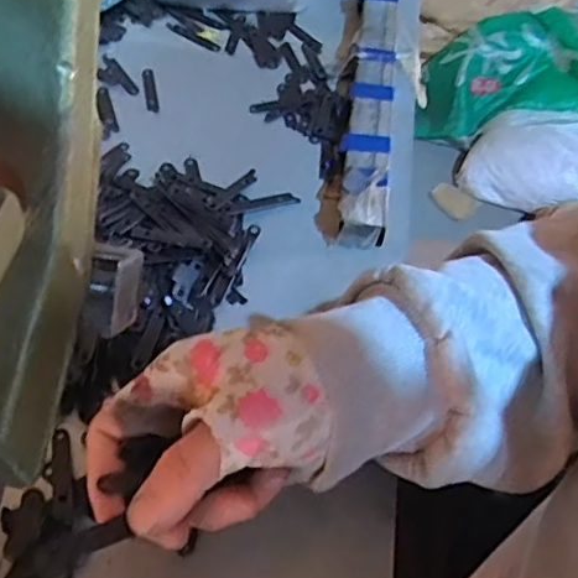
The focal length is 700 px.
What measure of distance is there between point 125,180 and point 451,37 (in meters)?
1.57

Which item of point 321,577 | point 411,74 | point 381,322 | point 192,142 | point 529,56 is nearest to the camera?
point 381,322

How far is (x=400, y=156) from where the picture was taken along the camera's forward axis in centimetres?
47.3

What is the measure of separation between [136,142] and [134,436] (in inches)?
10.31

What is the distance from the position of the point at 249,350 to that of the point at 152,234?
0.574 feet

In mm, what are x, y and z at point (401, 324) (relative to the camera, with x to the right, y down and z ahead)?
(47, 15, 294)

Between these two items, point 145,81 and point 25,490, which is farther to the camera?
point 145,81

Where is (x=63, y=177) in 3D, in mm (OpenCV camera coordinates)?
(-49, -24, 152)

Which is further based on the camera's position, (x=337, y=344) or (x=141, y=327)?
(x=141, y=327)

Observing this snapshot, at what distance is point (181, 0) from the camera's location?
585 millimetres

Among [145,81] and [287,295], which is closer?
[287,295]

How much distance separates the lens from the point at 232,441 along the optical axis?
10.03 inches

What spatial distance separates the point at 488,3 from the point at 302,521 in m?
1.71

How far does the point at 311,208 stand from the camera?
1.515 ft

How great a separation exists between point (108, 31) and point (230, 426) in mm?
417

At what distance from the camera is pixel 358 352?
28.0 cm

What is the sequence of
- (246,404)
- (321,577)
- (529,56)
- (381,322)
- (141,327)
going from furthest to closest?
(529,56)
(141,327)
(321,577)
(381,322)
(246,404)

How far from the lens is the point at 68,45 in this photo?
0.471ft

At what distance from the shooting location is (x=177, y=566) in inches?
12.81

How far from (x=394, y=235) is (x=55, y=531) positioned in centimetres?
25.3

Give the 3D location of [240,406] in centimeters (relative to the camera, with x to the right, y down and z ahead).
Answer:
(-1.8, 4.3, 26.0)

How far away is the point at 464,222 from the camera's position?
5.371 feet

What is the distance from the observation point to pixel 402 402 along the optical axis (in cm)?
28.6
